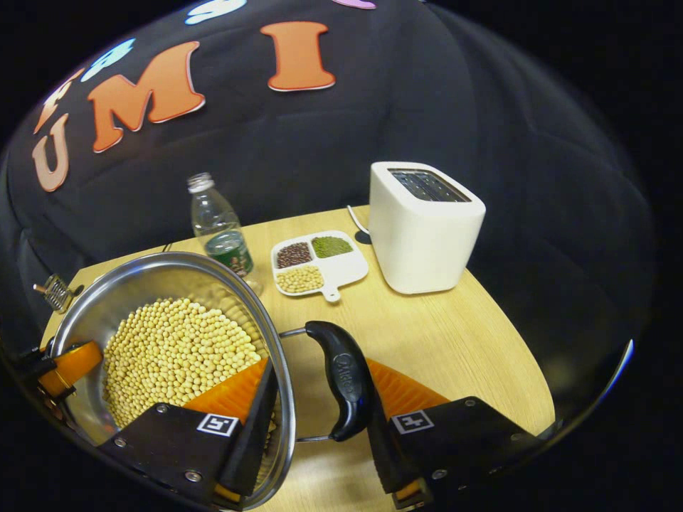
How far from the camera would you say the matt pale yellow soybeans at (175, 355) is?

Looks like 0.14 m.

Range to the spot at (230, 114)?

Close to 0.40 m.

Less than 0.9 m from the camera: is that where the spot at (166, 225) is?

yes

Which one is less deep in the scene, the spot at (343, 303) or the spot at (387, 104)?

Looks like the spot at (343, 303).

